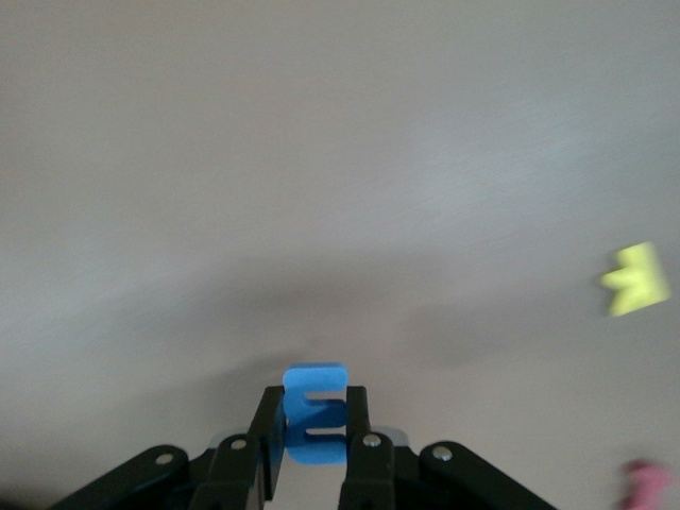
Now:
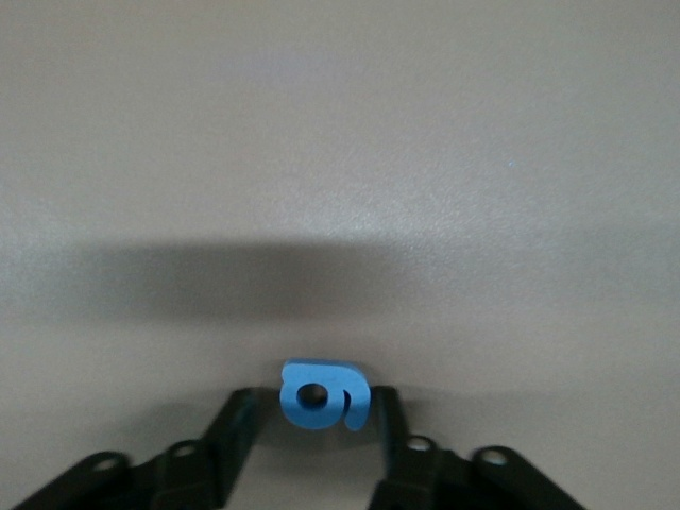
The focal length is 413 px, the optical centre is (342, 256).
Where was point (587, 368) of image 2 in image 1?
out of view
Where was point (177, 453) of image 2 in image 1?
on the gripper
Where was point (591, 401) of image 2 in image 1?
out of view
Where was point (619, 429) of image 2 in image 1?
out of view
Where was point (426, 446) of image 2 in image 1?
on the gripper
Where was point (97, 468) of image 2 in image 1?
on the gripper
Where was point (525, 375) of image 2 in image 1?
out of view
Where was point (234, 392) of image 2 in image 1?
on the gripper
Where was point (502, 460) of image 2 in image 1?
on the gripper
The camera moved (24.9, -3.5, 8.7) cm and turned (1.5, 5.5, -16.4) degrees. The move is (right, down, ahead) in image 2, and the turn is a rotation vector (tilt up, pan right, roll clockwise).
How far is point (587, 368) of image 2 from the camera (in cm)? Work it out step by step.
Match in image 1: out of view, so can't triangulate
Depth ≈ 15.7 cm
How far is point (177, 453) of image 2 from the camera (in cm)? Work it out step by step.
Match in image 1: it moves with the camera, so can't triangulate
Depth ≈ 11.2 cm
